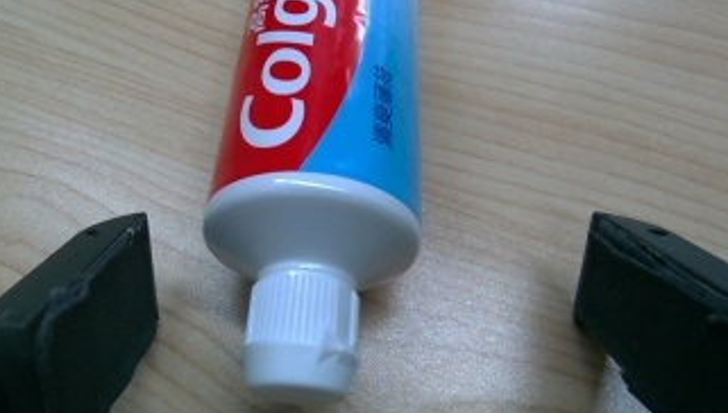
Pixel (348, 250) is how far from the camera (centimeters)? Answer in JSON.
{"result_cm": 7.7}
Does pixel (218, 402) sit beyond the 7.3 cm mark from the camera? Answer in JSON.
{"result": true}
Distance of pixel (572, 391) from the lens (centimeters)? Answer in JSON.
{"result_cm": 9.8}
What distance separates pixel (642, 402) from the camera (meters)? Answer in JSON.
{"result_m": 0.076}
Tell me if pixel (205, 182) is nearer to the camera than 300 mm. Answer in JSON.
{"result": true}
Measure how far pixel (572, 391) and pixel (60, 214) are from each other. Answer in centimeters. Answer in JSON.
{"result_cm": 11.5}
